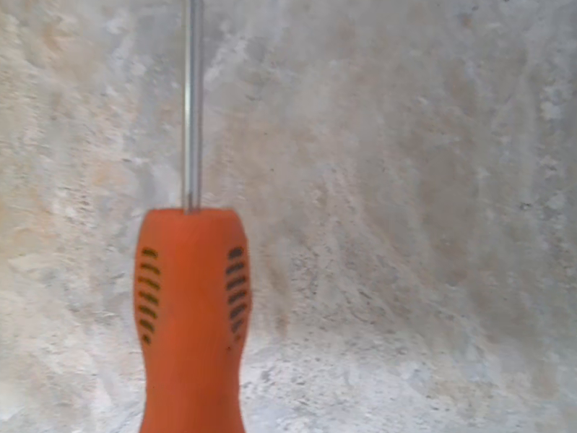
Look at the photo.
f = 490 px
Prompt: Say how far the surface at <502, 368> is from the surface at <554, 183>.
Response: 5.5 cm

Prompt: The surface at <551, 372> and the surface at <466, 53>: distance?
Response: 9.5 cm

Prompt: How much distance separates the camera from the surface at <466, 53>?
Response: 16.3 cm

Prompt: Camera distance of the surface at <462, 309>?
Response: 16.4 cm

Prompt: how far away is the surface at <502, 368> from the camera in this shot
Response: 16.3 cm

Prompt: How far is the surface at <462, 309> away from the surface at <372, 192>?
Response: 4.4 cm

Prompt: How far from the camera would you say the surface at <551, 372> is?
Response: 16.3 cm

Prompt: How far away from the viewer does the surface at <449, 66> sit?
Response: 16.3 cm

